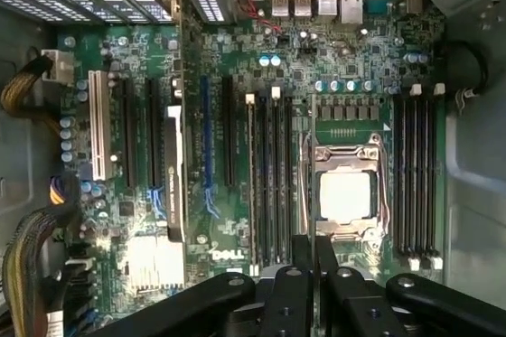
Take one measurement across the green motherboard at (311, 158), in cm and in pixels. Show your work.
True span ≈ 30.7 cm
Edges: (79, 176), (444, 148)
Span in pixels = √((444 − 79)² + (176 − 148)²) = 366 px
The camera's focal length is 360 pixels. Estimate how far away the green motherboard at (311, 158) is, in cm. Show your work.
Depth = focal length × true span / span in pixels = 360 × 30.7 / 366 = 30.2 cm
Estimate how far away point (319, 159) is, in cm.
29.8
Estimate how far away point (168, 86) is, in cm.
29.2
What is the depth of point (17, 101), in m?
0.222
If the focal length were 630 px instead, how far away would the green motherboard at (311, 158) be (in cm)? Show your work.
Depth = focal length × true span / span in pixels = 630 × 30.7 / 366 = 52.8 cm
